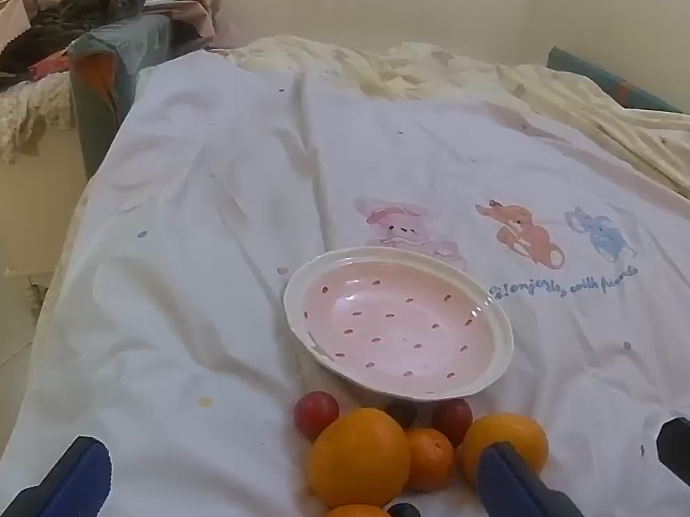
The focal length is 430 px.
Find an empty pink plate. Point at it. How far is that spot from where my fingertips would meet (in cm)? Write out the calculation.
Where the fingertips would meet: pixel (291, 432), depth ≈ 13.1 cm
Empty pink plate: pixel (497, 319), depth ≈ 36.2 cm
Ahead = object depth - fingertip depth = 36.2 - 13.1 = 23.1 cm
Right of the fingertips ≈ 18.6 cm
Down from the fingertips ≈ -3.6 cm
Distance = √(ahead² + right² + down²) = √(23.1² + 18.6² + (-3.6)²) = 29.9 cm
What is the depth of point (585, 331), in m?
0.378
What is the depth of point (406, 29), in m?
1.419
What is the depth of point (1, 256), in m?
0.894
